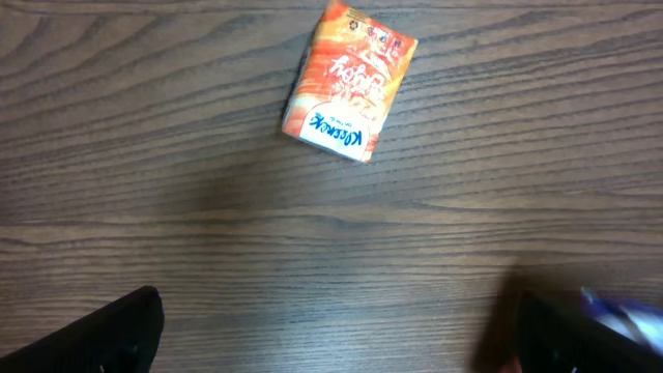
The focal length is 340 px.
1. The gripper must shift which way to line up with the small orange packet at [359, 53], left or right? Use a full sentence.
To line up with the small orange packet at [359, 53], the gripper must shift right.
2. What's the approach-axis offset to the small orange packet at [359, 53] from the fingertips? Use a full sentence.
Only counting the approach direction, the small orange packet at [359, 53] is forward of the fingertip plane by 12.1 centimetres.
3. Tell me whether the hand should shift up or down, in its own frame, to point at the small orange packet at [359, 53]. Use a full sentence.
In the gripper frame, pointing straight at the small orange packet at [359, 53] requires the gripper to move up.
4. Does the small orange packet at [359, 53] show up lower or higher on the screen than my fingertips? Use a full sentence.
The small orange packet at [359, 53] is higher in the picture.
